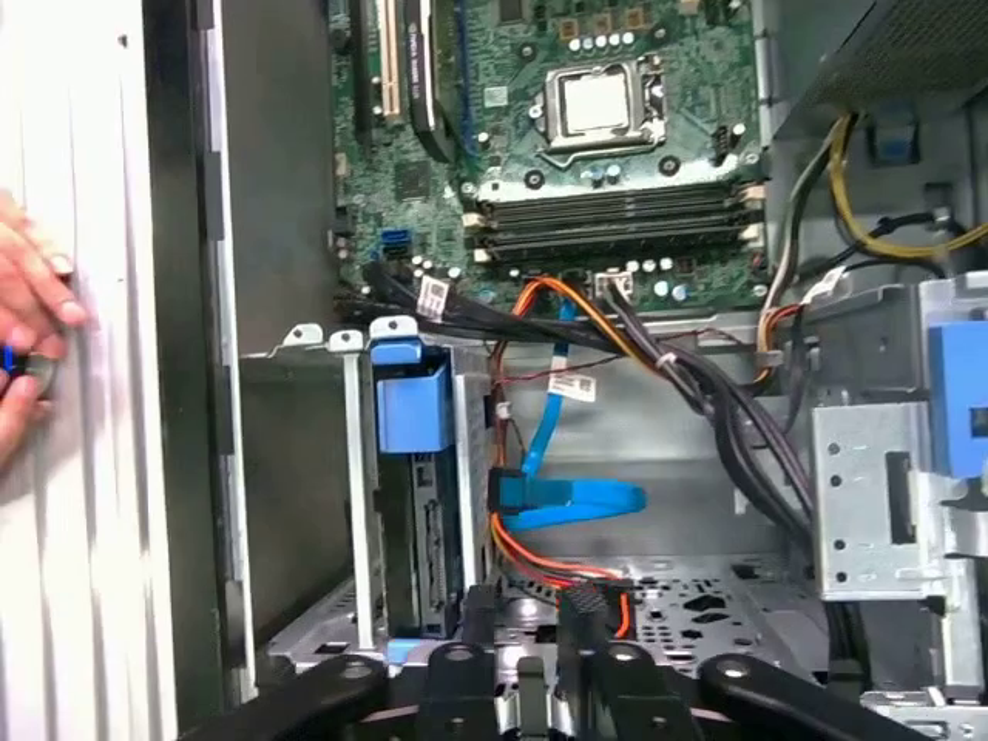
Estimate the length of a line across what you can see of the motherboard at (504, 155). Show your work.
Actual span ≈ 24.4 cm
Opposite edges: (335, 155), (761, 155)
Span in pixels = 761 - 335 = 426 px
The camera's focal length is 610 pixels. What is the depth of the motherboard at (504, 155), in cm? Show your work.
Depth = focal length × actual span / span in pixels = 610 × 24.4 / 426 = 34.9 cm
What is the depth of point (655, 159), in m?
0.342
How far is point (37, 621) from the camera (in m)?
0.421
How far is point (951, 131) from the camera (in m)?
0.327
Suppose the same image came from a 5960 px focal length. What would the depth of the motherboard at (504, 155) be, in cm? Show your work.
Depth = focal length × actual span / span in pixels = 5960 × 24.4 / 426 = 341.4 cm
